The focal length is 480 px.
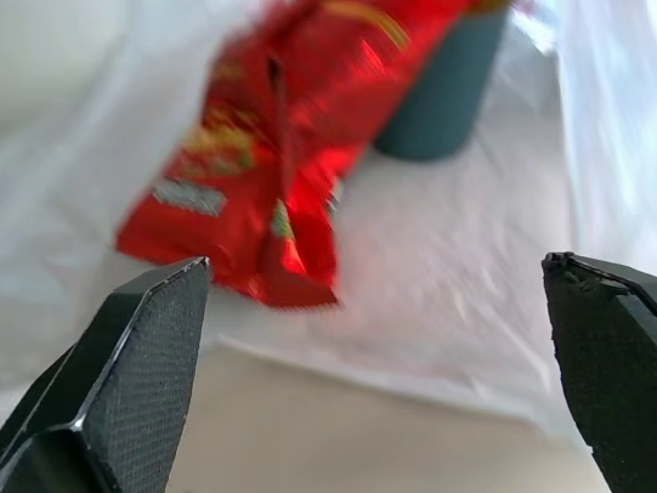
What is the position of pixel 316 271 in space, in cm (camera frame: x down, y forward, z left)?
(0.9, 17.7, 0.4)

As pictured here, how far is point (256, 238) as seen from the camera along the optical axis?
0.185m

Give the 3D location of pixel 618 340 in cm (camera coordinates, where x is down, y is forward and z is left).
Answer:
(1.4, 7.2, -4.4)

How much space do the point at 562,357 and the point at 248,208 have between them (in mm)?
131

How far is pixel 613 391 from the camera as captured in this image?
73mm

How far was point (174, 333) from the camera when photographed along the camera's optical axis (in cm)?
8.1

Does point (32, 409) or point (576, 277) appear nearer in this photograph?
point (32, 409)

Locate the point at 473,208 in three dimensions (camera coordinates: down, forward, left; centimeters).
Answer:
(-1.9, 23.4, -7.1)

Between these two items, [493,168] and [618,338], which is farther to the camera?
[493,168]

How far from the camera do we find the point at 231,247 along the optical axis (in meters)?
0.185

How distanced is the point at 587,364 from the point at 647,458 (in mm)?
18

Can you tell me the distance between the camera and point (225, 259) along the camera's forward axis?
185mm

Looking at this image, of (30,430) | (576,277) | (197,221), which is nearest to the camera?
(30,430)

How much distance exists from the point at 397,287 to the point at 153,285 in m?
0.144

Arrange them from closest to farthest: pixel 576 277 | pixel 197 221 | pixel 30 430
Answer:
pixel 30 430, pixel 576 277, pixel 197 221

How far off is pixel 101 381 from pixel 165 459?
0.023m

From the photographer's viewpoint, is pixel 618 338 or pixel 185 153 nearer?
pixel 618 338

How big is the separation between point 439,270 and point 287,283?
0.240ft

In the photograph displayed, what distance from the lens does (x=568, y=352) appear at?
8.8cm

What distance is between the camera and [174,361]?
8.1 cm

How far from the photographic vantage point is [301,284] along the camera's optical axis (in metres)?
0.176

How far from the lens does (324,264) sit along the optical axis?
0.586ft

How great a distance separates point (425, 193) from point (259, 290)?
10.6 cm
